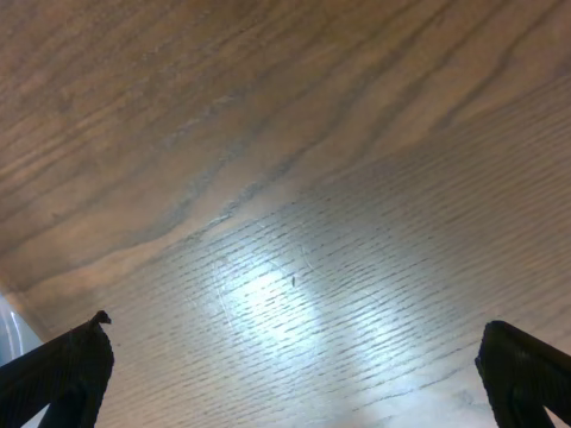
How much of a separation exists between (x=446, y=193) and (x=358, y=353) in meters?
0.121

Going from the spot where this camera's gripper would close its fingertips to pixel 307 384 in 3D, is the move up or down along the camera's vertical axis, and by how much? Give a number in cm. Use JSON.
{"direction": "down", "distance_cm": 8.5}

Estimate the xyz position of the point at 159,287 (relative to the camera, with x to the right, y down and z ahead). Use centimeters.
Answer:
(-7.9, 4.6, 24.5)

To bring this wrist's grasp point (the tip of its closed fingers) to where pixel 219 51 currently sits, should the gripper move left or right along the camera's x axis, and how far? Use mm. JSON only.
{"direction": "left", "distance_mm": 34}

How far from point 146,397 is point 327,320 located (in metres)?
0.145

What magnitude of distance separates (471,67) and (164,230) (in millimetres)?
190

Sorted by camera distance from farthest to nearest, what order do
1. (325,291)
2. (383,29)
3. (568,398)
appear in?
(325,291) → (383,29) → (568,398)

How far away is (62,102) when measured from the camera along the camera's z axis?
205 millimetres

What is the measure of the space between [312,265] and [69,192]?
148 millimetres

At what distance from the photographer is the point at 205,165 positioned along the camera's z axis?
0.216 m

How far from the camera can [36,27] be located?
19.2cm

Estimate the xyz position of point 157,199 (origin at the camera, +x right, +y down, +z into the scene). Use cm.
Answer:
(-7.3, -0.9, 22.3)

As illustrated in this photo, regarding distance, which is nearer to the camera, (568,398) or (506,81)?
(568,398)

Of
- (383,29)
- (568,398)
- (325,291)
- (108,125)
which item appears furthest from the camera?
(325,291)

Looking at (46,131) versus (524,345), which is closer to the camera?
(524,345)

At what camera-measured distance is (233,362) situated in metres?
0.264

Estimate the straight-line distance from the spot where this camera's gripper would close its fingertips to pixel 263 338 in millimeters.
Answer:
169

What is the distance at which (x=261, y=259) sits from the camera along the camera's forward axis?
23.5cm

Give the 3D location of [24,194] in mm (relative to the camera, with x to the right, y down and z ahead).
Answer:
(-151, -11, 225)

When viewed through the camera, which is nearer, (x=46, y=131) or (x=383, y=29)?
(x=383, y=29)

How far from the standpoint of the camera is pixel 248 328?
254 mm

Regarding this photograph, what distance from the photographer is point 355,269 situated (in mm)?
236

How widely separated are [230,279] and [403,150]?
12.8 centimetres

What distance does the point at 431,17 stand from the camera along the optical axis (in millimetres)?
185

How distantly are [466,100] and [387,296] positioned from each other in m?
0.123

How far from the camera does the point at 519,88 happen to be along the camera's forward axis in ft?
0.641

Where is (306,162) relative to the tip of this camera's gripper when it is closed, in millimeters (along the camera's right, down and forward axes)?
(10, -63, 118)
